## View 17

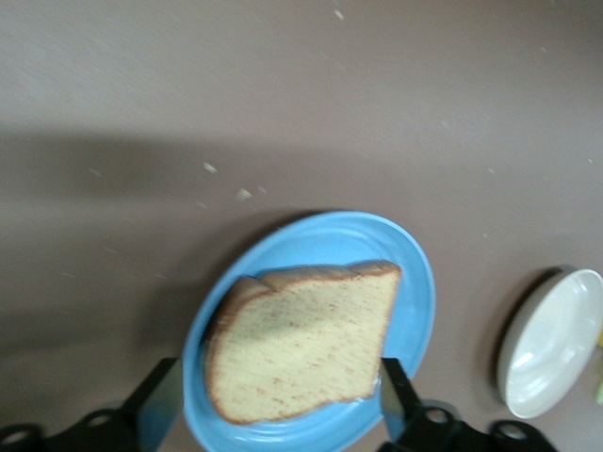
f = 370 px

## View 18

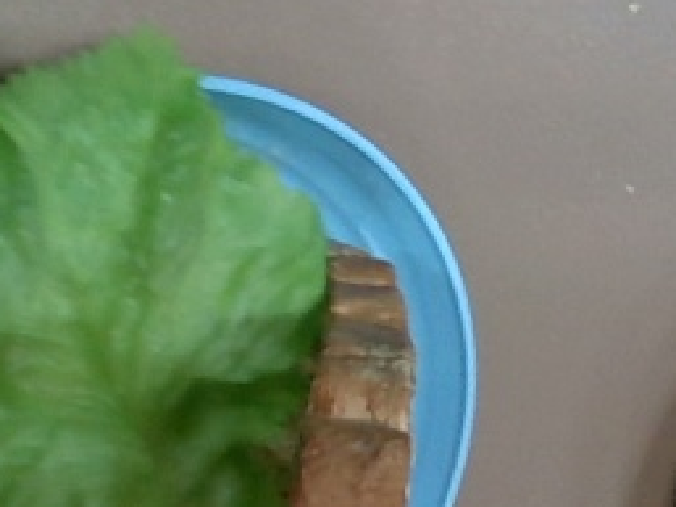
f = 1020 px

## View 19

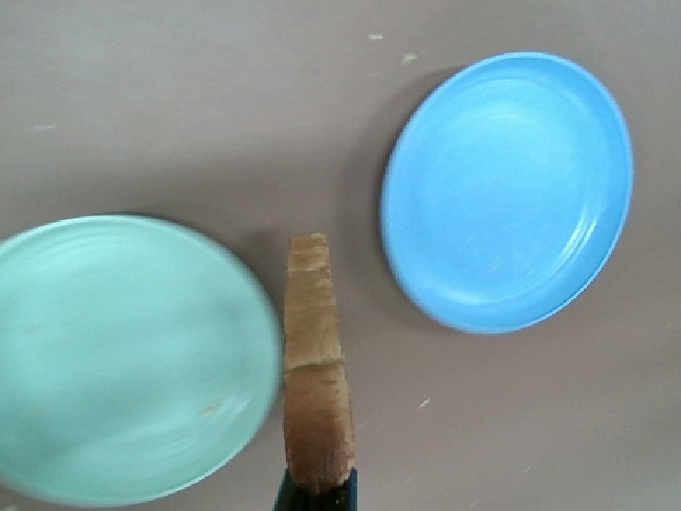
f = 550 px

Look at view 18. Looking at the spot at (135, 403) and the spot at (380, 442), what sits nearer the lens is the spot at (380, 442).
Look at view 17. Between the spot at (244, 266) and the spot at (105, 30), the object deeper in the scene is the spot at (244, 266).
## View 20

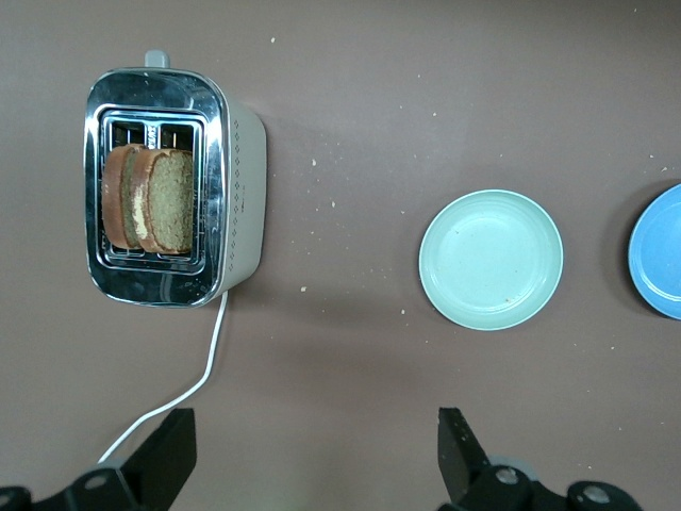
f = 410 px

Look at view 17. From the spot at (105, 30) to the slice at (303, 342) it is 8 inches.
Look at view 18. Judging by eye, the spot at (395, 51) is 12 inches from the camera.
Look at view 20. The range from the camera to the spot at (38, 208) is 25 inches.
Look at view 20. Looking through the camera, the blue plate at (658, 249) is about 22 inches away.
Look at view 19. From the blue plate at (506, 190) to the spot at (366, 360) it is 6 inches.
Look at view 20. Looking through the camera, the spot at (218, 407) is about 26 inches away.
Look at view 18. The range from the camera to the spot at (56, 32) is 9 inches.
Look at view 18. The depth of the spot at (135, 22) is 10 inches.
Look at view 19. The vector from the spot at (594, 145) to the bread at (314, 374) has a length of 14 inches.
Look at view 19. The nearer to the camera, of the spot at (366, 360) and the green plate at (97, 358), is the green plate at (97, 358).
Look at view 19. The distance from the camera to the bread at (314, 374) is 5 inches.
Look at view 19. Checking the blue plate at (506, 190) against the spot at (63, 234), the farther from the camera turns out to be the blue plate at (506, 190).
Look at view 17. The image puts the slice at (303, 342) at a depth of 10 inches.
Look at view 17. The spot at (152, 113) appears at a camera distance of 7 inches.
